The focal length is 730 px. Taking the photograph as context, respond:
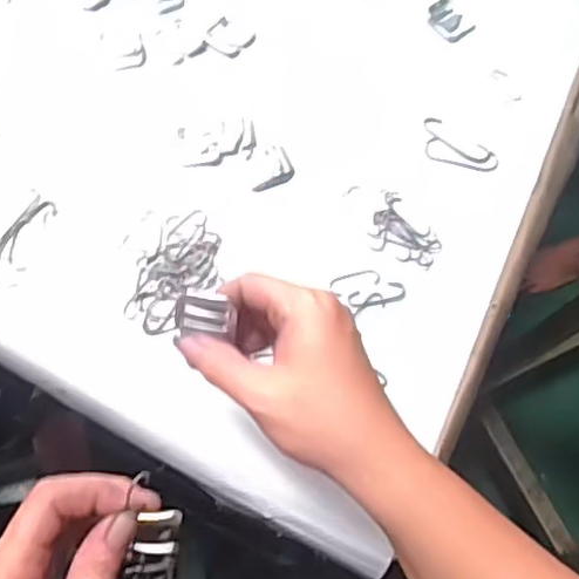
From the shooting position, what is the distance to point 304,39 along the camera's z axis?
21.15 inches

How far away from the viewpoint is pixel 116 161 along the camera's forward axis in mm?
484

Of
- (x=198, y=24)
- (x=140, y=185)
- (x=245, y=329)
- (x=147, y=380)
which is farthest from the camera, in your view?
(x=198, y=24)

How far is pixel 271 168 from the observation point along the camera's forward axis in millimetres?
491

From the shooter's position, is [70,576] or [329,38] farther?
[329,38]

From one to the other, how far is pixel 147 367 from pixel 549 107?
0.34 meters

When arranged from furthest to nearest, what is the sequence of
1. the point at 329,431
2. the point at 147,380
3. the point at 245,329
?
1. the point at 147,380
2. the point at 245,329
3. the point at 329,431

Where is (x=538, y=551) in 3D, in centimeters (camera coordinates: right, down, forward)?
(10.7, 11.1, 32.7)

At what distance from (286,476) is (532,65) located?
1.180 feet

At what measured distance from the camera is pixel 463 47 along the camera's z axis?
0.55 metres

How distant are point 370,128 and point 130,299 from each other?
0.677 ft

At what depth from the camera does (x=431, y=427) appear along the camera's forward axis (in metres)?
0.43

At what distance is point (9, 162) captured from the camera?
0.47m

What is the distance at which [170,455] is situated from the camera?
428 millimetres

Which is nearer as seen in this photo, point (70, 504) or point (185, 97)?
point (70, 504)

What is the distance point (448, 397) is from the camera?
441 mm

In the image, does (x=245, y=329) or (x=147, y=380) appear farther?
(x=147, y=380)

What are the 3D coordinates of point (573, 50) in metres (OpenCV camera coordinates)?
(0.222, -0.187, 0.557)

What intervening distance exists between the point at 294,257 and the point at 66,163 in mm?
166

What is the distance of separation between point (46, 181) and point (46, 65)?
0.10m

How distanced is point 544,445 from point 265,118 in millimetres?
1050

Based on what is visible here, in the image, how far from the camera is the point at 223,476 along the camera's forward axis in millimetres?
420

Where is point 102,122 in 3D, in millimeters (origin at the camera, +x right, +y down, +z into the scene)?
(-131, -117, 496)
